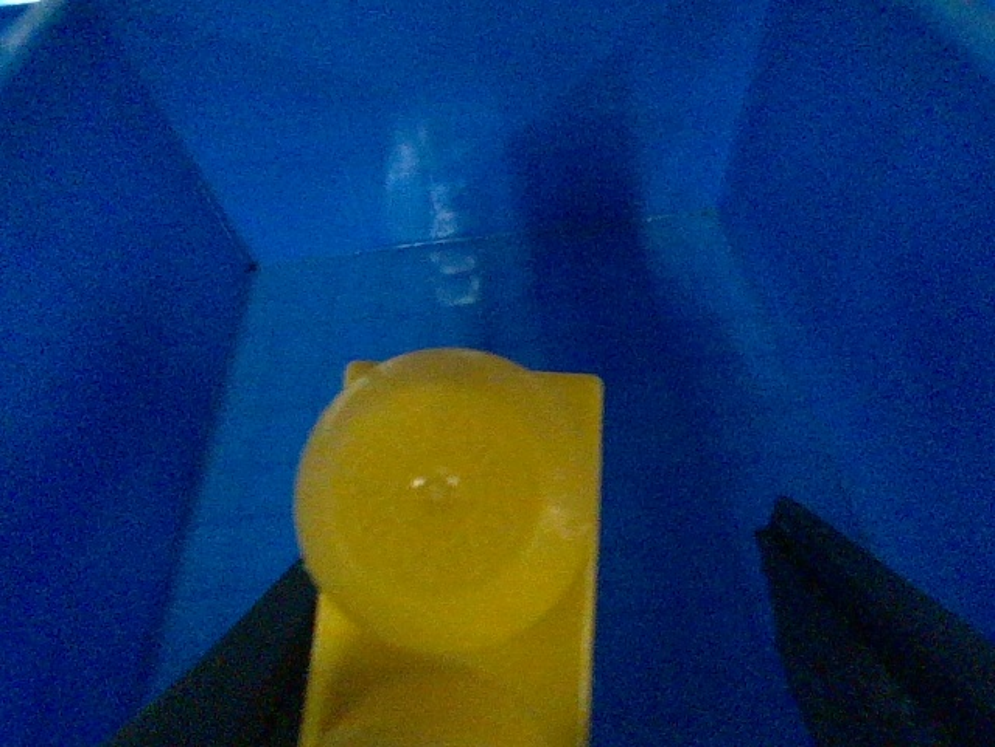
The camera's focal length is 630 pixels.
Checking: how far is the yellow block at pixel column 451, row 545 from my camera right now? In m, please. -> 0.065
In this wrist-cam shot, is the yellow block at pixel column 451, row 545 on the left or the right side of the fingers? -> left
